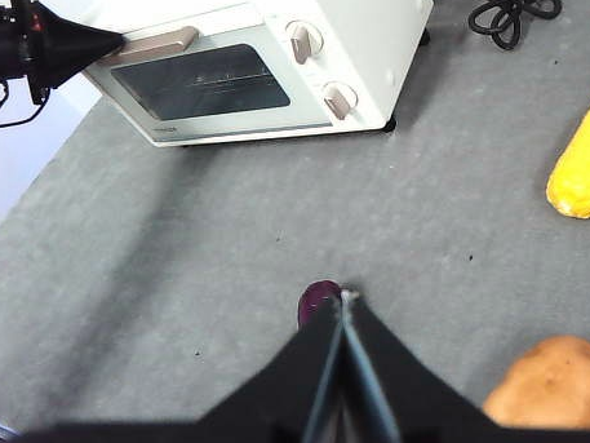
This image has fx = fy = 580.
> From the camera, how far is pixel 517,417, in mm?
Approx. 342 mm.
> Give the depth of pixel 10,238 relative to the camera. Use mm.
Approx. 915 mm.
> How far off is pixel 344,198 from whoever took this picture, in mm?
Approx. 600 mm.
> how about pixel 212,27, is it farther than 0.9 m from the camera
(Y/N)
N.
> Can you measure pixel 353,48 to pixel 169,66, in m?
Approx. 0.212 m.
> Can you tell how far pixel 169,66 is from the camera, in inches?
Approx. 24.7 in.
